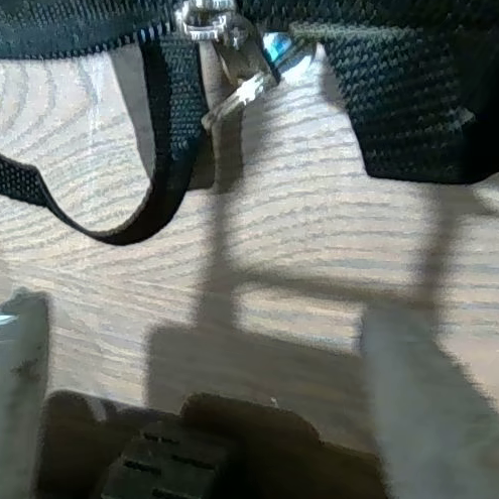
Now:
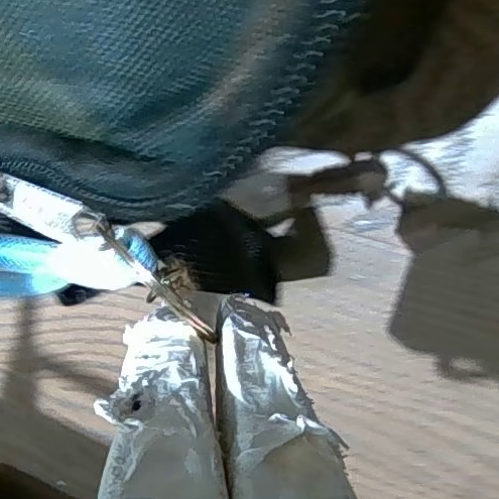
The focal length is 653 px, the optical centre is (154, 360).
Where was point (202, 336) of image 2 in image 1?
moved
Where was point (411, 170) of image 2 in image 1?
out of view
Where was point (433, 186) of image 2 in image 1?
out of view
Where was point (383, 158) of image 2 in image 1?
out of view
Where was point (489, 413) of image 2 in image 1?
out of view
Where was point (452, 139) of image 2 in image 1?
out of view
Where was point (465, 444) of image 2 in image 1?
out of view
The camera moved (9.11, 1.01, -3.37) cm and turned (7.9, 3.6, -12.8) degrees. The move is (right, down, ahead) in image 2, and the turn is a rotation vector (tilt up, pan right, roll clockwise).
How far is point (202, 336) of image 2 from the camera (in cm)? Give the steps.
Same point in image 1: it moved, so can't triangulate
Depth by eye ~ 10.7 cm
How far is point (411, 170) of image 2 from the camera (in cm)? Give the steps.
Same point in image 1: out of view, so can't triangulate
Depth by eye ~ 23.8 cm
